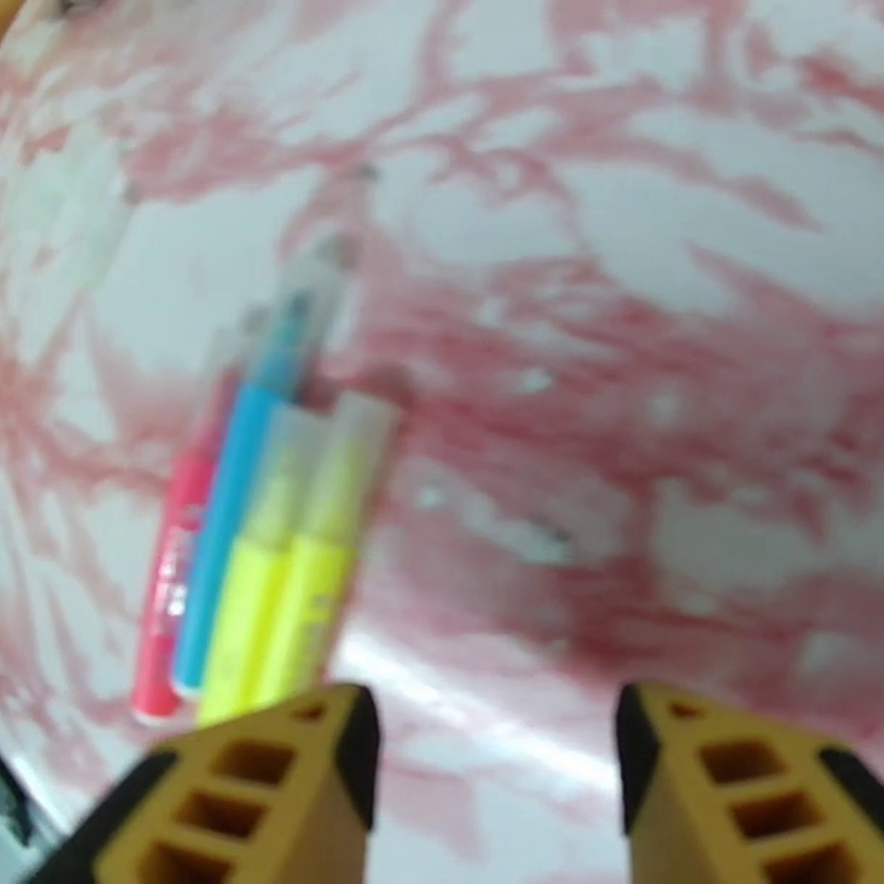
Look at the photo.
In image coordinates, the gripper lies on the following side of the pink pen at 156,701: right.
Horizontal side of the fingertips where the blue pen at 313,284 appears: left
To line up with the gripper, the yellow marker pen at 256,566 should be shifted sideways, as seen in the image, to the right.
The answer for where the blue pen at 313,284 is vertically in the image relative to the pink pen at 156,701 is up.
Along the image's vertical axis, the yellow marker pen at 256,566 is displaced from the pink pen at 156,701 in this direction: up.
